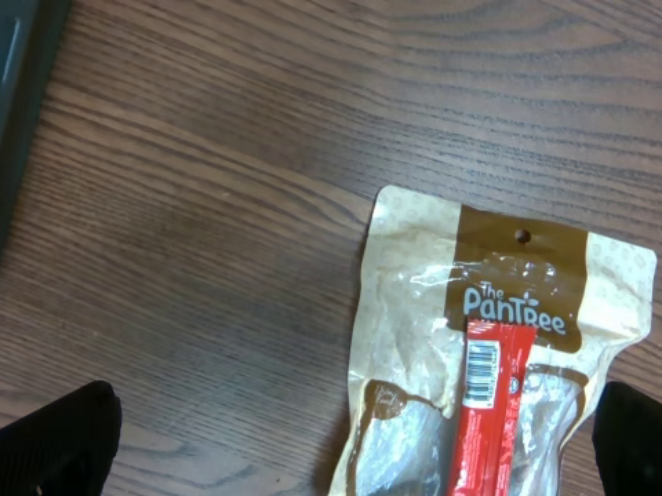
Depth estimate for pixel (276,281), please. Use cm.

23.9

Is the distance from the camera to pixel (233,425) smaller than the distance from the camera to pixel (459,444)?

no

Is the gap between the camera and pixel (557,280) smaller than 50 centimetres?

yes

